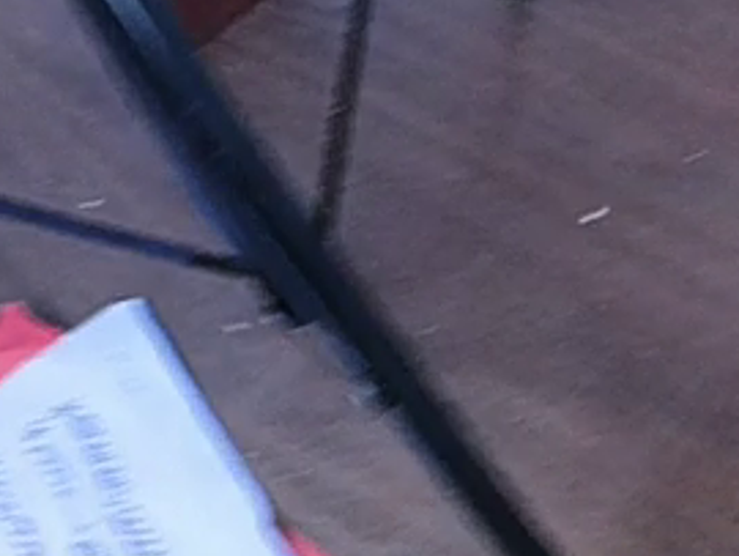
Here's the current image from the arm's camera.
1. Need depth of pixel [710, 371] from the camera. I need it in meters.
approximately 0.334 meters
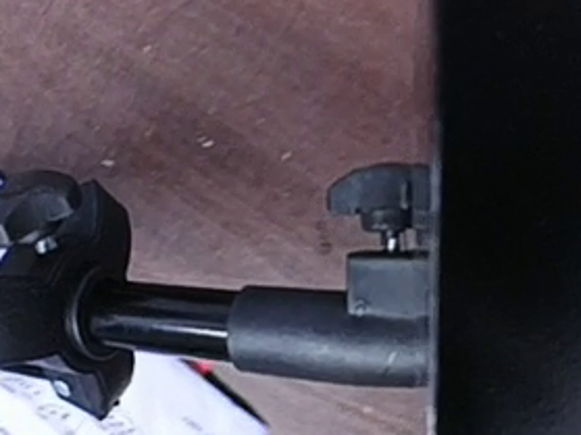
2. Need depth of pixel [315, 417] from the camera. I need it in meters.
approximately 0.313 meters
